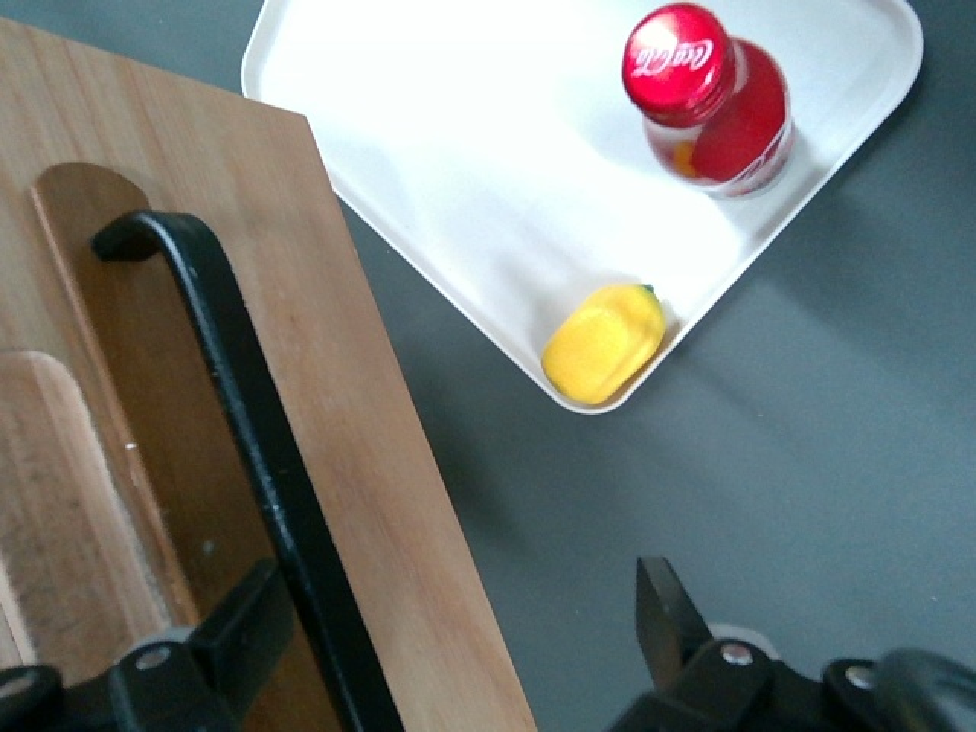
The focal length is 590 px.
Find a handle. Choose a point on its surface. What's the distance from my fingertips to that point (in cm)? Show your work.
Where the fingertips would meet: at (458, 568), depth ≈ 15.5 cm
Handle: at (229, 397), depth ≈ 13.3 cm
Ahead = object depth − fingertip depth = 13.3 − 15.5 = -2.2 cm
Right of the fingertips ≈ -5.1 cm
Down from the fingertips ≈ -4.6 cm
Total distance = √(ahead² + right² + down²) = √((-2.2)² + (-5.1)² + (-4.6)²) = 7.2 cm
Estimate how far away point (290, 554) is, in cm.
13.1
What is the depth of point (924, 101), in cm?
27.7
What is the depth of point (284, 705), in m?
0.14
